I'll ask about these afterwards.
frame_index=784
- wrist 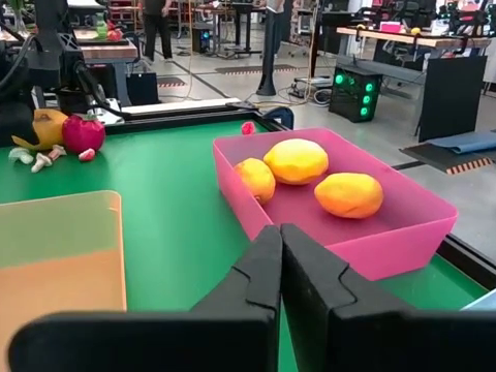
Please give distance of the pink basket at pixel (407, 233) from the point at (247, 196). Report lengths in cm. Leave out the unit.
15.4
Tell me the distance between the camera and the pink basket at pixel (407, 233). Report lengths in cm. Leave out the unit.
29.7
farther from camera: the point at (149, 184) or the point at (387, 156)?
point at (387, 156)
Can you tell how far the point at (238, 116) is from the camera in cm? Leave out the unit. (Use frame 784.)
74.5
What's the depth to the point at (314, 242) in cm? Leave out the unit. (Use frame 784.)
9.0
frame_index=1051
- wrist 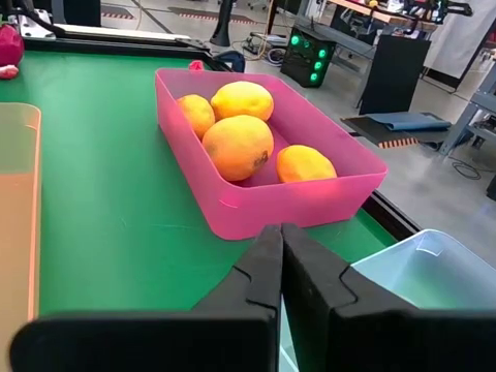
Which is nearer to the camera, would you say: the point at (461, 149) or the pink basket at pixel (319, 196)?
pink basket at pixel (319, 196)
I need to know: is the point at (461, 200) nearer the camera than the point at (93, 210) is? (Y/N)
N.
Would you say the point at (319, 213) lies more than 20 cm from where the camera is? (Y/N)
Y.
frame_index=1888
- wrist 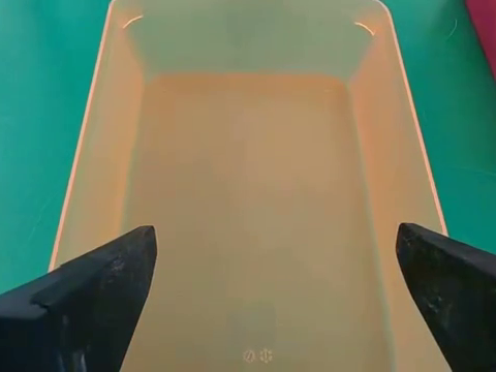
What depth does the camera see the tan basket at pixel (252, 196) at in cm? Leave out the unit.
23.9
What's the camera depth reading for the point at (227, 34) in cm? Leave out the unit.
24.8
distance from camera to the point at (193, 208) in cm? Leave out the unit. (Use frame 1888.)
23.4
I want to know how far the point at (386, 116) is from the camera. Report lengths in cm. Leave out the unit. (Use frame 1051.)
314.2
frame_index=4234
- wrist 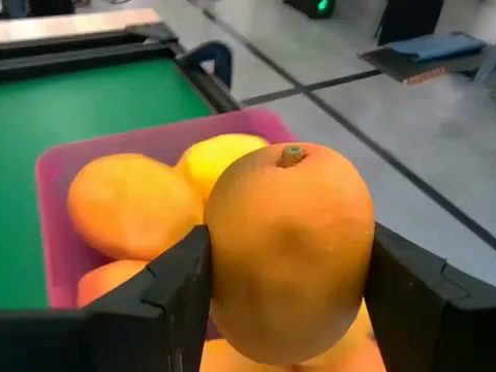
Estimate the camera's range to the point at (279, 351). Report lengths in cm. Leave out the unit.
9.5
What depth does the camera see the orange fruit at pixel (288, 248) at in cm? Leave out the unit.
8.5
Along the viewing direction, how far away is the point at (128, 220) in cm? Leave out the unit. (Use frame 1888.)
22.9
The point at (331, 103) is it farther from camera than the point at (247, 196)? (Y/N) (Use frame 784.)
Y.
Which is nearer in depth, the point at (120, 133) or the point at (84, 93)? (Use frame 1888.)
point at (120, 133)
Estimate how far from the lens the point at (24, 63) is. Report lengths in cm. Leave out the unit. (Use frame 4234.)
39.7
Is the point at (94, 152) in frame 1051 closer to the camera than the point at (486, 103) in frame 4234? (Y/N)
Y.
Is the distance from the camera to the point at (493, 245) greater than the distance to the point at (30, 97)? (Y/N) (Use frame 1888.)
N.
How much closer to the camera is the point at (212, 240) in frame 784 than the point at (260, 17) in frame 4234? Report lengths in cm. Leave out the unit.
253.7
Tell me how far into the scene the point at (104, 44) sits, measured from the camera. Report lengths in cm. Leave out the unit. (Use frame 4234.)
46.9
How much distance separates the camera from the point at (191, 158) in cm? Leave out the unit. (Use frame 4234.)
25.9
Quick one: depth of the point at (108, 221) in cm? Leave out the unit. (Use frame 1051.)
28.9
